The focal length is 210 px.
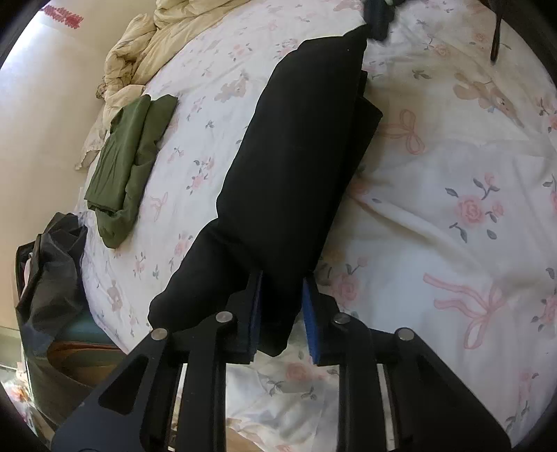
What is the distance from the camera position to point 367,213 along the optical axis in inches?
5.51

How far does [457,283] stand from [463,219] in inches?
1.62

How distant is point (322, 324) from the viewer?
7.5 cm

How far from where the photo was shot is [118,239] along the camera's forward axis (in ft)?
1.020

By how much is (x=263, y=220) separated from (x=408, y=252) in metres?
0.095

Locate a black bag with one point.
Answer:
(52,271)

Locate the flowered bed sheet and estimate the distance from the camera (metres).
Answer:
[435, 209], 0.114 metres

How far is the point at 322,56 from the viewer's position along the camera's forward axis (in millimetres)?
123

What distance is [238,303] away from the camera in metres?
0.088

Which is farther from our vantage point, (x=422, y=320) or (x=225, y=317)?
(x=422, y=320)

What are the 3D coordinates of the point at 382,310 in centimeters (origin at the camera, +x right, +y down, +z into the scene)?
(6.5, 5.6, 11.8)

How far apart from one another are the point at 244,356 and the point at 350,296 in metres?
0.092

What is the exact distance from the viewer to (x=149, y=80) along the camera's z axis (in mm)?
644

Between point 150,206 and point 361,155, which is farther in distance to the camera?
point 150,206

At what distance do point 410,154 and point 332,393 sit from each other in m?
0.182

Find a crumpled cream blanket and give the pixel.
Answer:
(167, 38)

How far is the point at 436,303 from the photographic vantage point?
0.324 feet

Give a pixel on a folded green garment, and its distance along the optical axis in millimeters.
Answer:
[129,156], 329 millimeters

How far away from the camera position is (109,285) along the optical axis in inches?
12.49

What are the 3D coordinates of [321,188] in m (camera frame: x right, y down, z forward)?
(0.025, -0.021, 0.125)

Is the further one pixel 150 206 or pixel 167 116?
pixel 167 116
